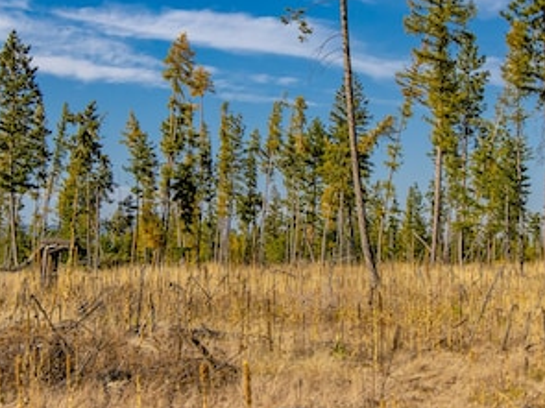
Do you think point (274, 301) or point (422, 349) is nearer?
point (422, 349)

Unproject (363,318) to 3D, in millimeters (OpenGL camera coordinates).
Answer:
(1367, -1726, -11303)

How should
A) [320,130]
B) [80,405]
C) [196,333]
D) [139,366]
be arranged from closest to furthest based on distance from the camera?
[80,405], [139,366], [196,333], [320,130]

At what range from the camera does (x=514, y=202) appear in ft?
162

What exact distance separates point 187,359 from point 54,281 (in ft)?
16.8

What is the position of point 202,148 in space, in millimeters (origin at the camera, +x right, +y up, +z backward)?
(-4815, 3799, -49142)

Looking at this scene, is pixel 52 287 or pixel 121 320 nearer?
pixel 121 320

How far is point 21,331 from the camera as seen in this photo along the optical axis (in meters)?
8.35

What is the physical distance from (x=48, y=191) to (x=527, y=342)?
36.0 m

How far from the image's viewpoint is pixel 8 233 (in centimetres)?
4969

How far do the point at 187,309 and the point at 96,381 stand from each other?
10.6 ft

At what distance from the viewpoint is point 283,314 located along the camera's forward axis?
38.7 ft

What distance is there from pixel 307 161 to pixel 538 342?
42.7 metres

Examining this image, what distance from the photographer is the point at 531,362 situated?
357 inches

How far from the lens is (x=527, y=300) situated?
12940 millimetres

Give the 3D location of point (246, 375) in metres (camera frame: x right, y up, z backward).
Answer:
(-0.12, -0.75, -3.26)

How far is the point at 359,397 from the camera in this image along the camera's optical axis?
7.07m

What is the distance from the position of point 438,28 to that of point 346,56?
14431 millimetres

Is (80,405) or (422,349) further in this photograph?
(422,349)

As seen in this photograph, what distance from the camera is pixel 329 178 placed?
45777 millimetres

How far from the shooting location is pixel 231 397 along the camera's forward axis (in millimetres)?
6945

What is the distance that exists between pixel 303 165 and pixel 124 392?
46.4 meters

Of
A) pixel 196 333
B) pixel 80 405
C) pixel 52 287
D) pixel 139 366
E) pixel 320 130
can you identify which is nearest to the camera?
pixel 80 405
